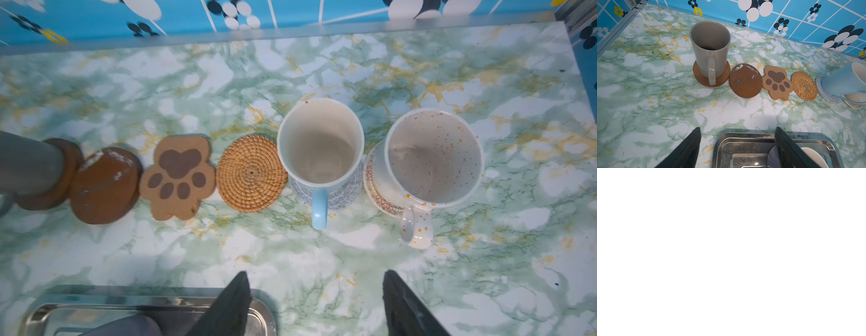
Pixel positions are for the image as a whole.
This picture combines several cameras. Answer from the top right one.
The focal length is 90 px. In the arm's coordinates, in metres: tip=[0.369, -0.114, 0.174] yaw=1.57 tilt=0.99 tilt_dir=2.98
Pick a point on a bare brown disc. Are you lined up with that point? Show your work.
Bare brown disc: pixel (745, 81)
Where the gripper would land if lowered vertically: (721, 133)
Error right in the image ≈ 0.065 m
Error up in the image ≈ 0.133 m
Image right, in the arm's axes = (cos(yaw), sin(yaw)) = (cos(1.57), sin(1.57)) = (0.001, 1.000)
Image up, in the arm's axes = (-sin(yaw), cos(yaw)) = (-1.000, 0.001)
Move = error right * image right + error up * image up = 0.065 * (0.001, 1.000) + 0.133 * (-1.000, 0.001) = (-0.133, 0.065) m
Target = tip + move = (0.369, -0.114) + (-0.133, 0.065) = (0.236, -0.049) m
Length of the move = sqrt((-0.133)^2 + 0.065^2) = 0.148 m
Lined up (within 0.02 m)? 0.148 >= 0.02, so no
